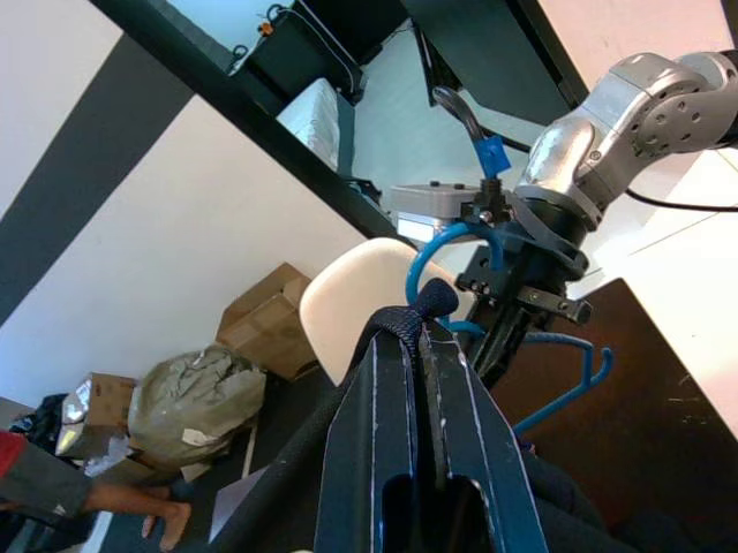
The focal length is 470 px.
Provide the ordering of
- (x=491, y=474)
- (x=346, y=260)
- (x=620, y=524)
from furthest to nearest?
(x=346, y=260) → (x=620, y=524) → (x=491, y=474)

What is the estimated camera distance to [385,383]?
0.08m

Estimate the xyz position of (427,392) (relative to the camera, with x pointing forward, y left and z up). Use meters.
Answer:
(0.079, -0.009, -0.020)

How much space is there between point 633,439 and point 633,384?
0.05m

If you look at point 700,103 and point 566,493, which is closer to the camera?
point 566,493

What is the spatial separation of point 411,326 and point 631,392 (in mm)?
434

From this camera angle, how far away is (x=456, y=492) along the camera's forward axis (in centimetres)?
6.3

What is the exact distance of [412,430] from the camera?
2.73 inches

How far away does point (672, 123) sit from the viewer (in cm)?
27.7

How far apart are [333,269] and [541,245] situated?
60.3 cm

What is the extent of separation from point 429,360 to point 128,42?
142.5cm

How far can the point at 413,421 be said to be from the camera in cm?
7.1

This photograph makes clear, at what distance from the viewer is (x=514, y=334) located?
0.27m

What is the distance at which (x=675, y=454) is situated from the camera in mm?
390

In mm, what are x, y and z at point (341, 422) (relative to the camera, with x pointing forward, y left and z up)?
(73, 5, -23)

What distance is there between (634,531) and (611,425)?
10.3 cm

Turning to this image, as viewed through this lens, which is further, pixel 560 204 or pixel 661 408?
pixel 661 408

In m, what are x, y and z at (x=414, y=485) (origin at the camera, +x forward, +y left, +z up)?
(0.064, -0.006, -0.029)

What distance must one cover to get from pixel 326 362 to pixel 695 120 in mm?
718

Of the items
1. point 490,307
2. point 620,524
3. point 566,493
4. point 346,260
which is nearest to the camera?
point 566,493

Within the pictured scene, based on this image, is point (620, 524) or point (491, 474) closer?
point (491, 474)

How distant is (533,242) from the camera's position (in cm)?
25.7

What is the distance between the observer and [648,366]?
1.457 feet
